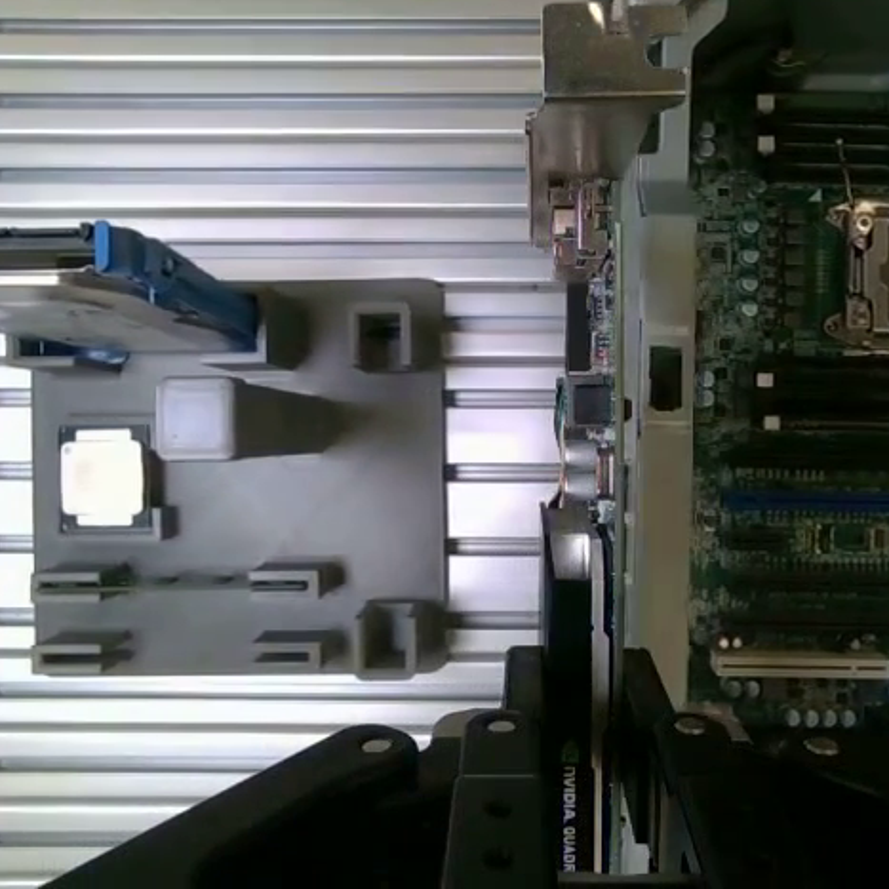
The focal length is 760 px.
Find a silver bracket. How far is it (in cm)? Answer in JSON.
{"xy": [604, 94], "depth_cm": 13.4}
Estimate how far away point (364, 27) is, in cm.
39.6
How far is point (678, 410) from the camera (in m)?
0.23
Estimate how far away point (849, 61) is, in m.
0.36
